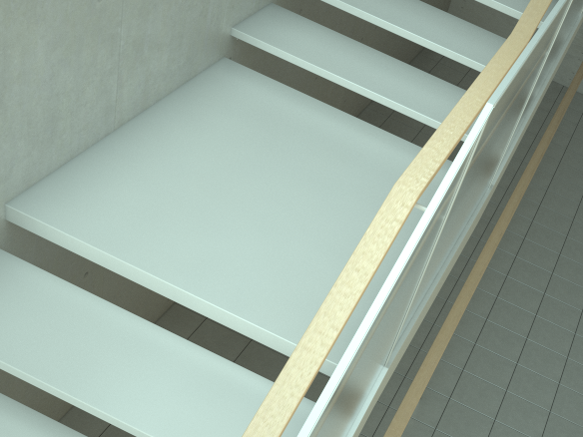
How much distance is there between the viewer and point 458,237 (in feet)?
12.3

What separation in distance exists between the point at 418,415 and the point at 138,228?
2.49m

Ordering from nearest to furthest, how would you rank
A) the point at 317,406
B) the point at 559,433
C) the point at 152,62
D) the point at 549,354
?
the point at 317,406 → the point at 152,62 → the point at 559,433 → the point at 549,354

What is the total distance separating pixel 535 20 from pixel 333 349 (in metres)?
1.73

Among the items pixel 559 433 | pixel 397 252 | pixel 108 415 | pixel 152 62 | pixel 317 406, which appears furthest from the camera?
pixel 559 433

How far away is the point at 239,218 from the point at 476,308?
10.1 feet

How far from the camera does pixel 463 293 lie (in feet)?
15.8

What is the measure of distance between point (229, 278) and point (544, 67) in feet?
6.03

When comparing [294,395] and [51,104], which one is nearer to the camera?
[294,395]

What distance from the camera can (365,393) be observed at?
2744mm

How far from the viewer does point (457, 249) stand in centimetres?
374

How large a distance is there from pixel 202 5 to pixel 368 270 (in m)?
2.32

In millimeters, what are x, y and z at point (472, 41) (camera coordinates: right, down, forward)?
(1001, -940, 4970)

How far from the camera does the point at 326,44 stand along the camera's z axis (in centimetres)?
486

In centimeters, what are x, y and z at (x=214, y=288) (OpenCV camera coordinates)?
(-29, 26, 323)

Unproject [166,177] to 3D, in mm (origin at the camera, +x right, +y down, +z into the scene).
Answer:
(-521, -157, 3754)

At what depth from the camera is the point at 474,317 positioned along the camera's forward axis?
610 cm

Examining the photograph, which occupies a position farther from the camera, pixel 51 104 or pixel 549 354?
pixel 549 354

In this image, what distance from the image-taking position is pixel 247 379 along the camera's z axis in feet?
10.1

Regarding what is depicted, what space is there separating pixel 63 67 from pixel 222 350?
7.55 ft

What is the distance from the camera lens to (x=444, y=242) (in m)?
3.08

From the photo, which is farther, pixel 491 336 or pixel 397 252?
pixel 491 336

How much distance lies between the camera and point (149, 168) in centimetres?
378
